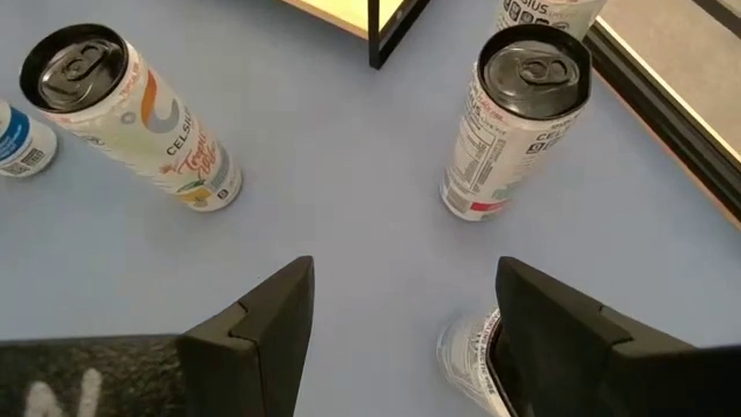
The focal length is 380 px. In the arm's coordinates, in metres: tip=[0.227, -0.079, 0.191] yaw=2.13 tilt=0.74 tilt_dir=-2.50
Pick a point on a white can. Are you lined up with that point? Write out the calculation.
White can: at (27, 137)
Spot straight below the gripper: (405, 327)
Error right in the picture ≈ -0.319 m
Error up in the picture ≈ 0.149 m
Picture right, in the arm's axes = (cos(yaw), sin(yaw)) = (cos(2.13), sin(2.13)) = (-0.531, 0.848)
Picture up, in the arm's axes = (-sin(yaw), cos(yaw)) = (-0.848, -0.531)
Move = error right · picture right + error up · picture up = -0.319 · (-0.531, 0.848) + 0.149 · (-0.848, -0.531) = (0.043, -0.350) m
Goal = tip + move = (0.227, -0.079) + (0.043, -0.350) = (0.270, -0.429) m
Distance to move = √(0.043² + (-0.350)²) = 0.353 m
Lined up (within 0.02 m)? 0.353 ≥ 0.02, so no
